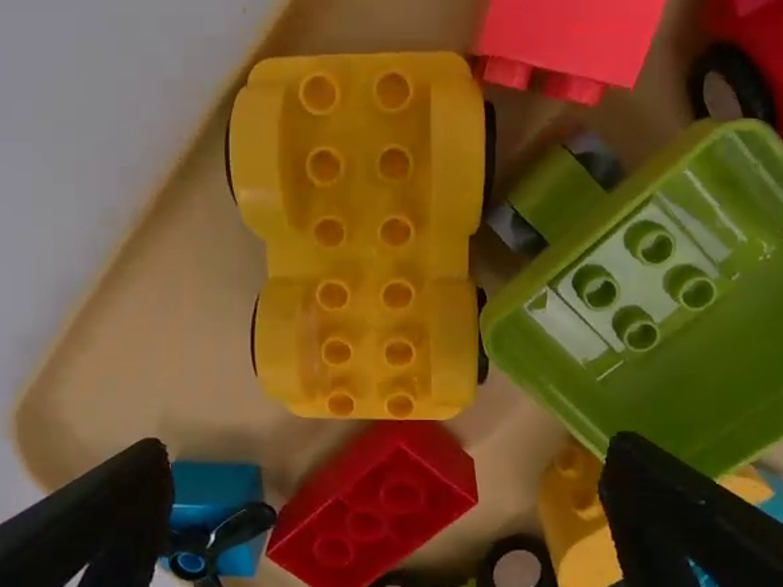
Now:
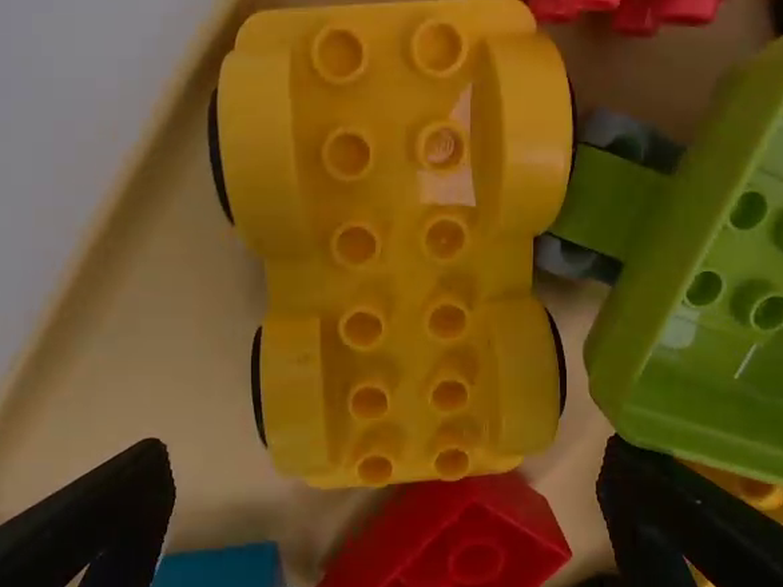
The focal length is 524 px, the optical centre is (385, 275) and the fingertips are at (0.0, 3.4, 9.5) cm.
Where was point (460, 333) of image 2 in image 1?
[407, 305]
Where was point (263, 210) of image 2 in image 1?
[259, 204]
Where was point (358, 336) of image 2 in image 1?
[330, 301]
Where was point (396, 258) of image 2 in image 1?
[358, 245]
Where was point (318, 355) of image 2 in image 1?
[299, 313]
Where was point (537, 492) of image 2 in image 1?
[466, 452]
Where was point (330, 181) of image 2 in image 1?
[311, 185]
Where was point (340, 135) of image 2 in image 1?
[318, 152]
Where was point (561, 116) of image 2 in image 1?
[478, 148]
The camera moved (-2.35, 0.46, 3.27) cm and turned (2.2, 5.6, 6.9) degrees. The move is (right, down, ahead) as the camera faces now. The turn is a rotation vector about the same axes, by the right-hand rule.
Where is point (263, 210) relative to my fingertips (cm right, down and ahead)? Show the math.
In image 1: (259, 204)
Lens distortion: small
Corrected for the turn = (259, 204) rotated by (-2.2, -5.6, -6.9) degrees = (197, 242)
Shift in x = 197 − 263 = -66 px
Pixels from centre = 197 − 385 = -188 px
Depth = (focal length × move right − pixels from centre × move ahead) / shift = (524 × (-2.35) − (-188) × 3.27) / (-66) = (-1231.4 − (-614.76)) / (-66) = -616.64 / (-66) = 9.3 cm
Right of the camera = (x − centre x) × depth / focal length = (263 − 385) × 9.3 / 524 = -2.2 cm
Down from the camera = (y − centre y) × depth / focal length = (210 − 275) × 9.3 / 524 = -1.2 cm
Offset = (right, down, depth) − fingertips = (-2.2, -1.2, 9.3) − (0.0, 3.4, 9.5) = (-2.2, -4.6, -0.2) cm
Between the fingers? no
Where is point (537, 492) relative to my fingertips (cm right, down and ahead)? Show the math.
In image 1: (466, 452)
Lens distortion: small
Corrected for the turn = (466, 452) rotated by (-2.2, -5.6, -6.9) degrees = (437, 464)
Shift in x = 437 − 537 = -100 px
Pixels from centre = 437 − 385 = 52 px
Depth = (focal length × move right − pixels from centre × move ahead) / shift = (524 × (-2.35) − 52 × 3.27) / (-100) = (-1231.4 − 170.04) / (-100) = -1401.44 / (-100) = 14.0 cm
Right of the camera = (x − centre x) × depth / focal length = (537 − 385) × 14.0 / 524 = 4.1 cm
Down from the camera = (y − centre y) × depth / focal length = (492 − 275) × 14.0 / 524 = 5.8 cm
Offset = (right, down, depth) − fingertips = (4.1, 5.8, 14.0) − (0.0, 3.4, 9.5) = (4.1, 2.4, 4.5) cm
Between the fingers? no
